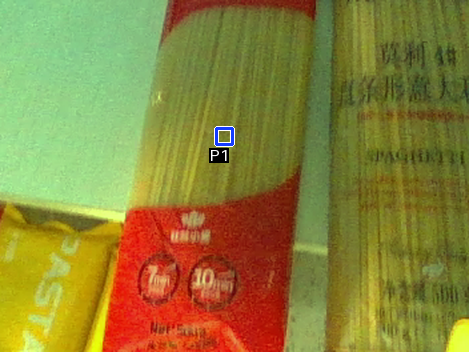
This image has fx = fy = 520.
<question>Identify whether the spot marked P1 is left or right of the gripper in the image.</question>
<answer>right</answer>
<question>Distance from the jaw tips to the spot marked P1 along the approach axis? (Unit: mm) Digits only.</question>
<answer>156</answer>
